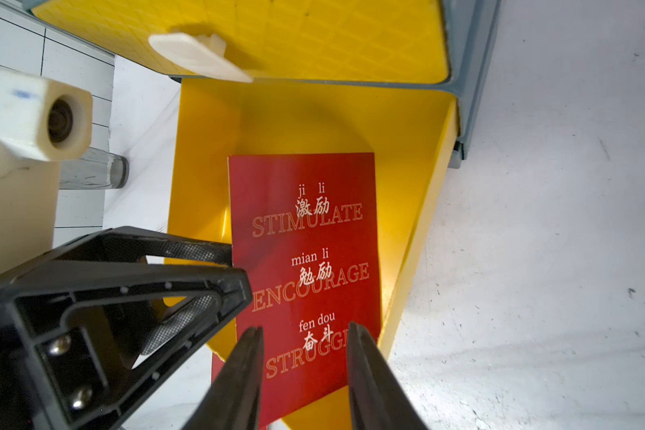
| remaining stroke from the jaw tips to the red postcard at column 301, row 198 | 6.7 cm. |
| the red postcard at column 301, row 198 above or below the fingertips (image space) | Above. |
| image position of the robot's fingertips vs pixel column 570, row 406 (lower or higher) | Higher. |
